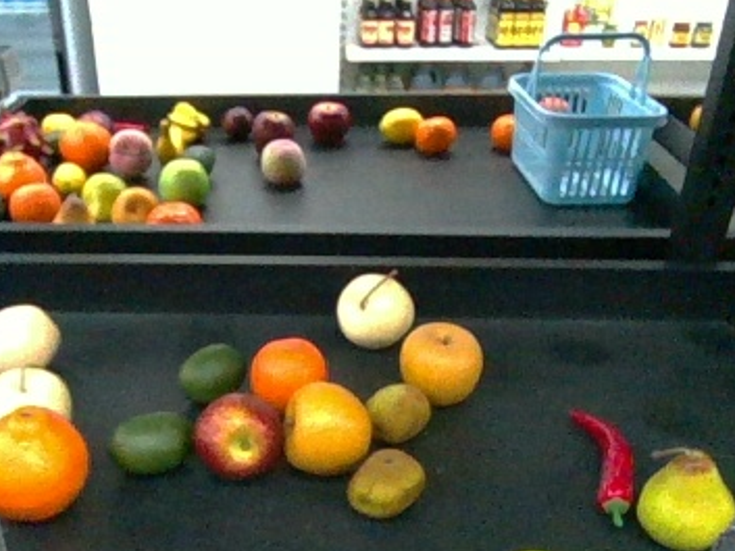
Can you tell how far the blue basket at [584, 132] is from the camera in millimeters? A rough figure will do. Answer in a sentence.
The blue basket at [584, 132] sits about 1520 mm away.
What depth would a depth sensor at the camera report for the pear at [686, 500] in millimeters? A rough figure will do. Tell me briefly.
Roughly 681 mm from the viewpoint.
